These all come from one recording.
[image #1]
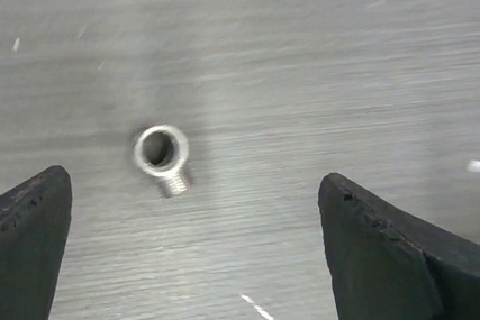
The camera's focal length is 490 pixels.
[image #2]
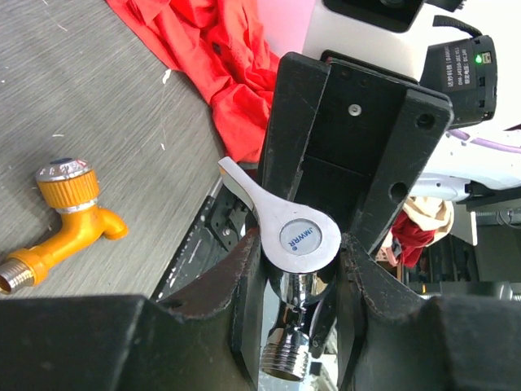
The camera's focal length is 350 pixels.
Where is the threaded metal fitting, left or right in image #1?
left
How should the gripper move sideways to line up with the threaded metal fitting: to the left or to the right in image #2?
left
